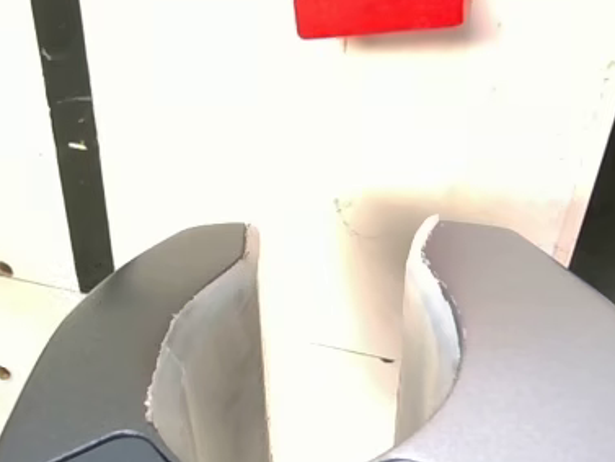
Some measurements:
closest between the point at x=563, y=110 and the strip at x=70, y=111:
the point at x=563, y=110
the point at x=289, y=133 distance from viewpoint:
0.218 m
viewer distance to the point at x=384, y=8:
0.156 m
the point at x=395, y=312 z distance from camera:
0.237 m
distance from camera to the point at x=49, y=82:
0.233 m
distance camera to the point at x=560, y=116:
0.195 m
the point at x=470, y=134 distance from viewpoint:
0.204 m
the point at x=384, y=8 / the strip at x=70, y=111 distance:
0.133 m
